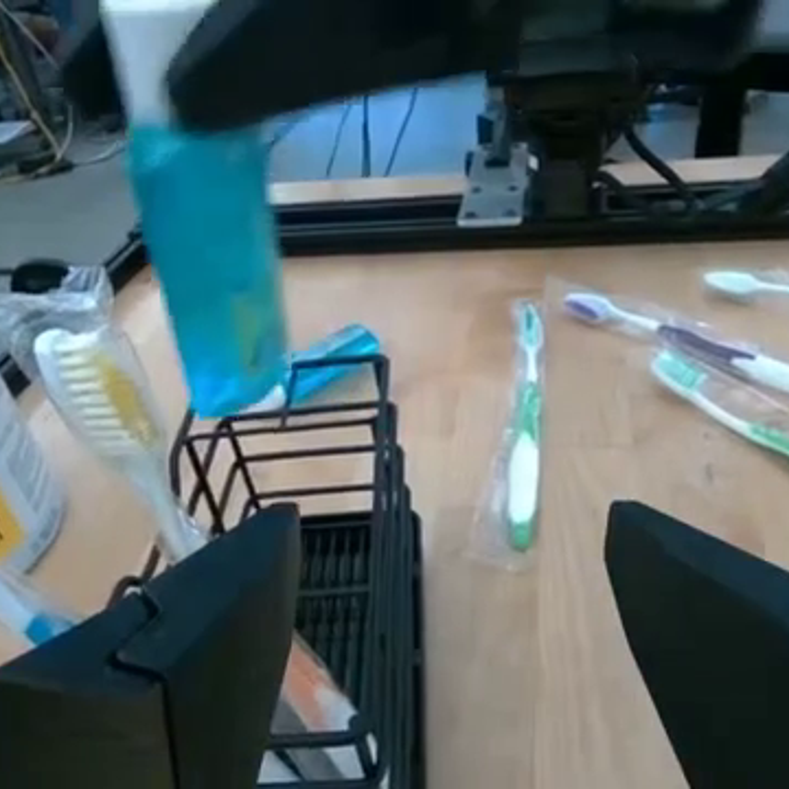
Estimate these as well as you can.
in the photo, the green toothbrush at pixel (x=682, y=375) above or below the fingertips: above
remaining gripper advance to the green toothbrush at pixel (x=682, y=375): 0.276 meters
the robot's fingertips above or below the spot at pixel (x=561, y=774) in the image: above
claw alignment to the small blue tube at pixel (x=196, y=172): 0.045 meters left, 0.050 meters up
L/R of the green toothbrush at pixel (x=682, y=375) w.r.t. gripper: right
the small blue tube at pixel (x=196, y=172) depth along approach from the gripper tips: 0.041 meters
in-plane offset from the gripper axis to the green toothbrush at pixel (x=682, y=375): 0.153 meters right, 0.065 meters down
